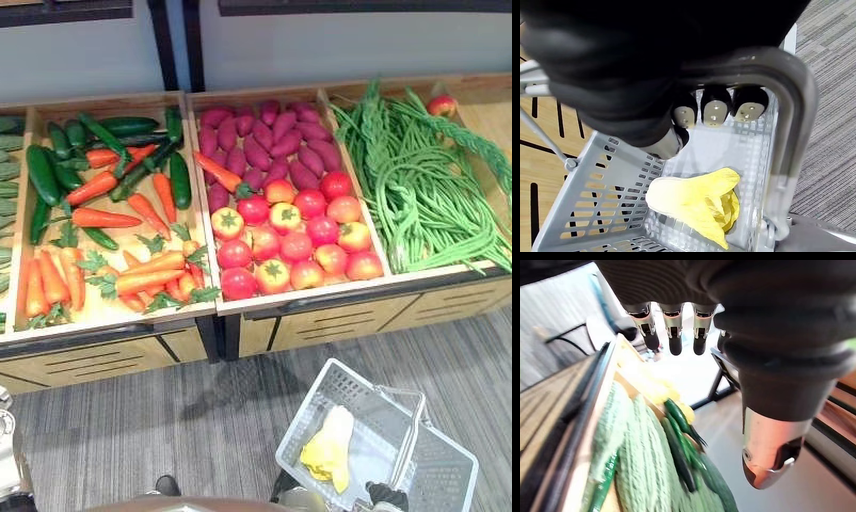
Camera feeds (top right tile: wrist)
Prompt: closer to camera: point (669,153) or point (782,125)?
Response: point (782,125)

Prompt: Which of these is closer to the viewer: point (690,164) or point (618,231)?
Response: point (618,231)

Prompt: Does point (577,227) sit beyond the 5 inches mark from the camera?
Response: yes

Prompt: Next, the distance between point (533,17) and point (612,184). No need to be exact. Say it as you would aloud.
Response: eleven inches

Prompt: Camera-to-point (612,184) range? No need to be exact. Say it as you would aloud.
Response: ten inches

Prompt: Find the real distance, not the image one, between point (690,164) and point (669,153). No need to be exact. Say it as you would aloud.
Response: ten inches

